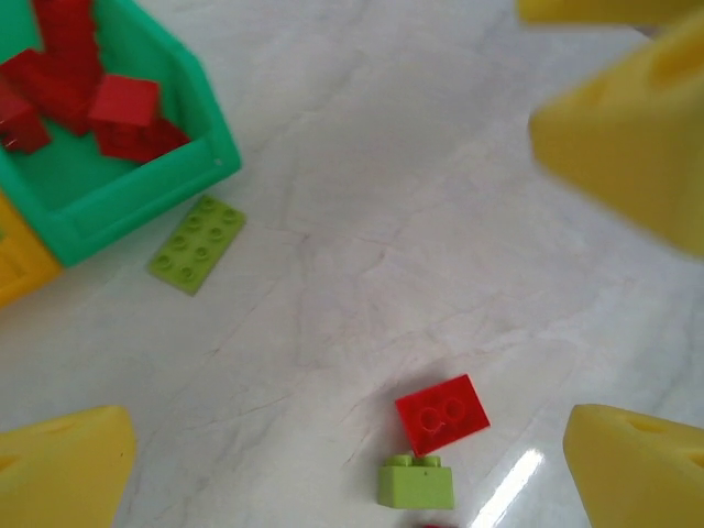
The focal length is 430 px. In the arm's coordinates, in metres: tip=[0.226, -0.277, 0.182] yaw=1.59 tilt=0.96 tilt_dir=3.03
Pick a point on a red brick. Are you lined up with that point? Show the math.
Red brick: at (442, 413)
Spot straight below the gripper: (292, 469)
Error right in the picture ≈ 0.081 m
Error up in the picture ≈ 0.028 m
Picture right, in the arm's axes = (cos(yaw), sin(yaw)) = (cos(1.59), sin(1.59)) = (-0.019, 1.000)
Picture up, in the arm's axes = (-sin(yaw), cos(yaw)) = (-1.000, -0.019)
Move = error right × picture right + error up × picture up = 0.081 × (-0.019, 1.000) + 0.028 × (-1.000, -0.019) = (-0.030, 0.080) m
Goal = tip + move = (0.226, -0.277) + (-0.030, 0.080) = (0.196, -0.197) m
Distance to move = √((-0.030)² + 0.080²) = 0.085 m
Lined up (within 0.02 m)? 0.085 ≥ 0.02, so no
